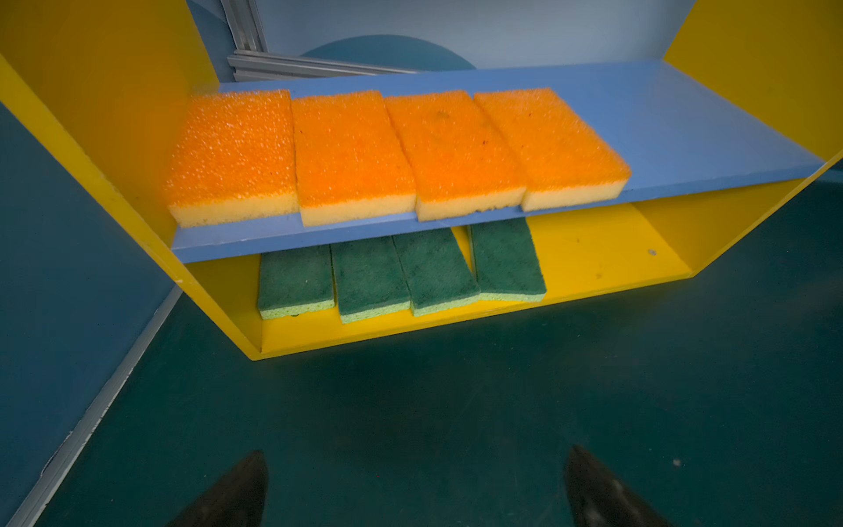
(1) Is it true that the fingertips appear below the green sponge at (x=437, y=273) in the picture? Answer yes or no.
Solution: yes
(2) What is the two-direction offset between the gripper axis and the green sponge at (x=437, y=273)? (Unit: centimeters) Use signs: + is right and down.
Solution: [2.6, 3.2]
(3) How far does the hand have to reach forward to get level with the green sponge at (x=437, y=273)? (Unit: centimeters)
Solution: 21.8
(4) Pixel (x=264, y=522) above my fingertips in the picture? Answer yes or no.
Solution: no
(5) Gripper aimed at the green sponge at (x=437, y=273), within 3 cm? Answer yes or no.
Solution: no
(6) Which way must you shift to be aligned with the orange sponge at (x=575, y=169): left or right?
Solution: right
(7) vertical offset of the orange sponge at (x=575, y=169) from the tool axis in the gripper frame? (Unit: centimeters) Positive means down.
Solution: -6.9
